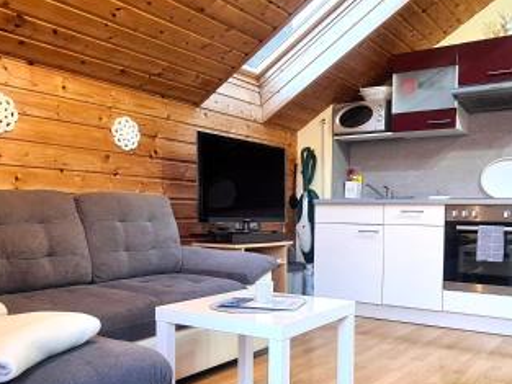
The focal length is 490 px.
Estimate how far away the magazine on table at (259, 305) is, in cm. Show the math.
Edges: (213, 306), (305, 303)
Actual size ≈ 35.6 cm
Size in the image = sqrt((305 - 213)^2 + (306 - 303)^2) = 92 px
Depth = focal length * actual size / size in the image = 490 * 35.6 / 92 = 189.6 cm
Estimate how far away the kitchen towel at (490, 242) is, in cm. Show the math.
Edges: (490, 225), (490, 262)
Actual size ≈ 25.2 cm
Size in the image = 262 - 225 = 37 px
Depth = focal length * actual size / size in the image = 490 * 25.2 / 37 = 333.7 cm
